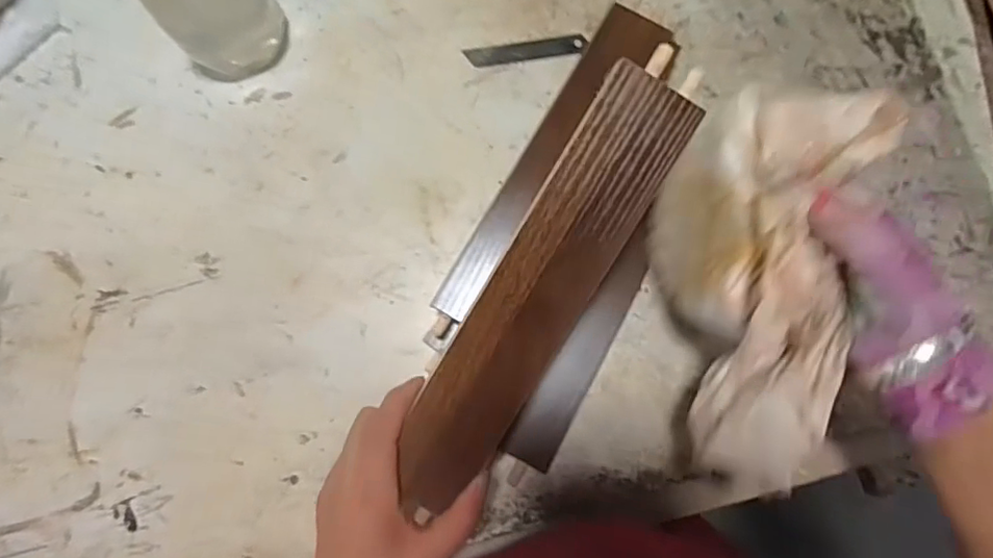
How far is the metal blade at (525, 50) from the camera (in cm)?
48.1
